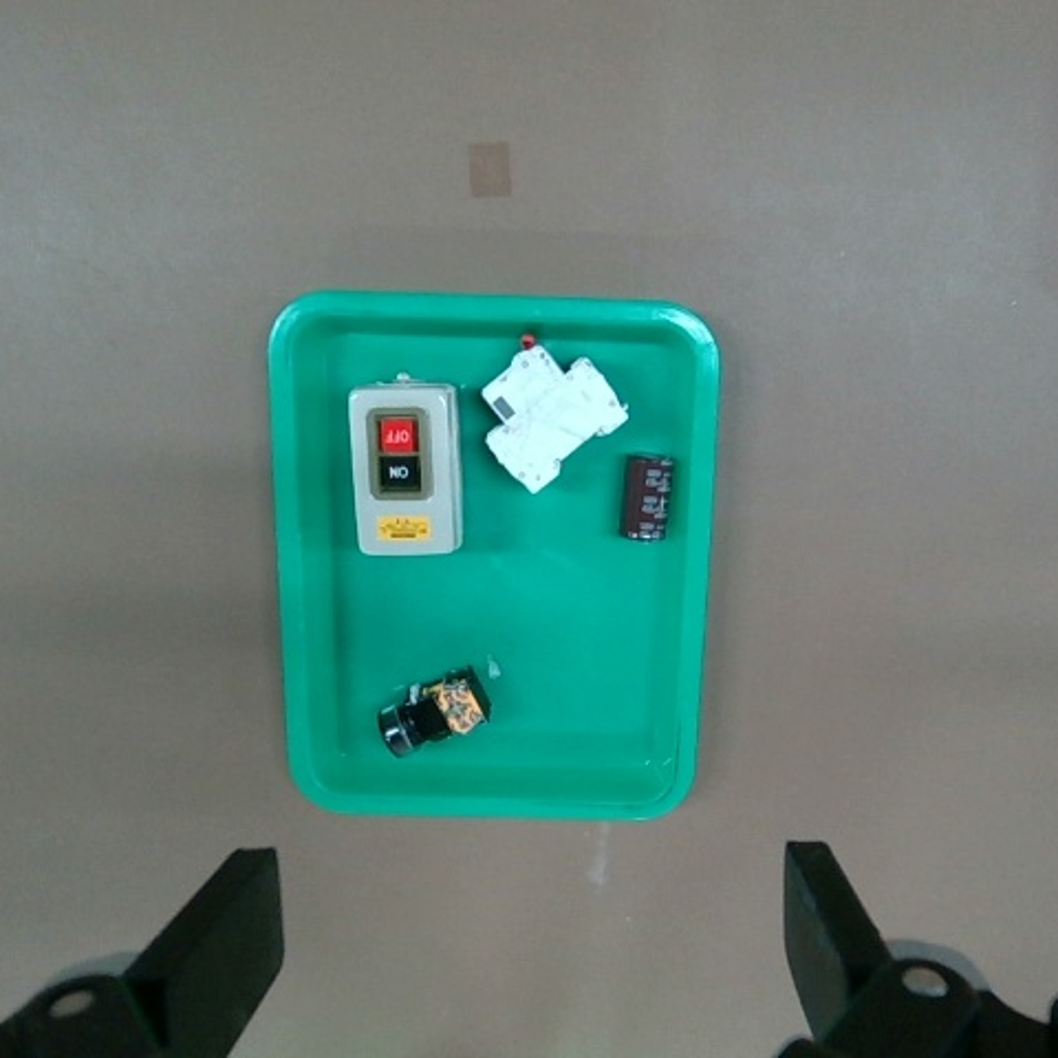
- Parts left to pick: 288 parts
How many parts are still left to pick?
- 288 parts
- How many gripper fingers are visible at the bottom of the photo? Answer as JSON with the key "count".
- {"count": 2}
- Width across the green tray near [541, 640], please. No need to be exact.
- 26 centimeters.
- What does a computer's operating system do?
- It manages the computer's hardware and lets other programs run.
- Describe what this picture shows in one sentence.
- A green tray holding four electrical parts, including a grey box with ON and OFF buttons, sits on a brown surface in front of two dark gripper fingers.
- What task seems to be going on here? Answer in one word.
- Sorting
